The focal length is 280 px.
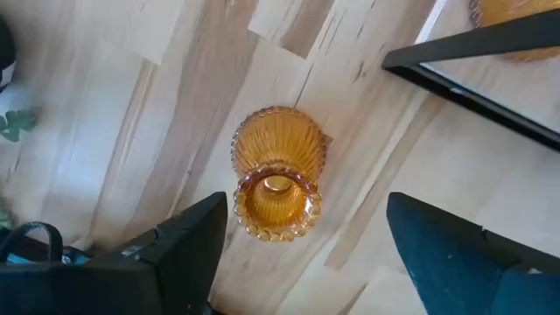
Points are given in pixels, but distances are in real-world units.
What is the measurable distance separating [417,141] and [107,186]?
0.244 meters

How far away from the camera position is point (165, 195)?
0.224 m

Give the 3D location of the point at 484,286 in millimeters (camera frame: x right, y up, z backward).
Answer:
(44, -28, -62)

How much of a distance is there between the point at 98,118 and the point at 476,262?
23.8 centimetres

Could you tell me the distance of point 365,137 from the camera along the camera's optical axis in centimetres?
21.4

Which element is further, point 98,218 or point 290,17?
point 98,218

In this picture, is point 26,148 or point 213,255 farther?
point 26,148

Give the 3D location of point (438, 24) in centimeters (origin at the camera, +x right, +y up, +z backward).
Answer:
(10.7, 9.3, -19.2)

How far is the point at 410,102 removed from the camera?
8.17 inches

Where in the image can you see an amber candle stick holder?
(278, 171)

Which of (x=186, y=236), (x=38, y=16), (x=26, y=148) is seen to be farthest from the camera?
(x=26, y=148)

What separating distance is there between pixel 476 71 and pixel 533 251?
16.8 centimetres

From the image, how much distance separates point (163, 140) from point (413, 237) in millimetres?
186

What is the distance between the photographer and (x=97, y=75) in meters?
0.202

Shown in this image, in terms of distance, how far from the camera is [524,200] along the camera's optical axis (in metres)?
0.227

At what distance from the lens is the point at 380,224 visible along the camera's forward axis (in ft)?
0.762

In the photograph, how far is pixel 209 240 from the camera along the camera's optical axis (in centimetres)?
8.7

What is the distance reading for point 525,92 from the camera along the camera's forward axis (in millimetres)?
194
